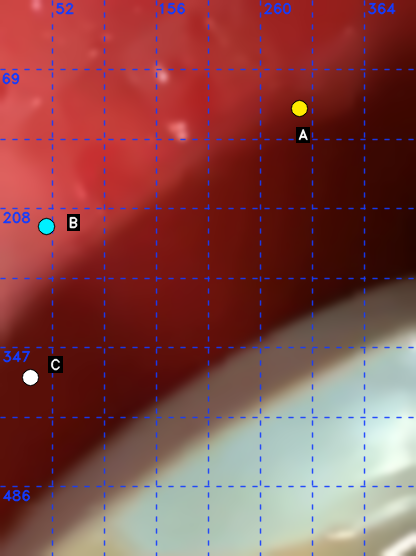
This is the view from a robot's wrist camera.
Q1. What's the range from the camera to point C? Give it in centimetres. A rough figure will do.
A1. 9

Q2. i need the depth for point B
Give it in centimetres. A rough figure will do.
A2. 9

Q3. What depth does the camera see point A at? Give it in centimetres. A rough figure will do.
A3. 9

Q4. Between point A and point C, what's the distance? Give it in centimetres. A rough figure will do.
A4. 4

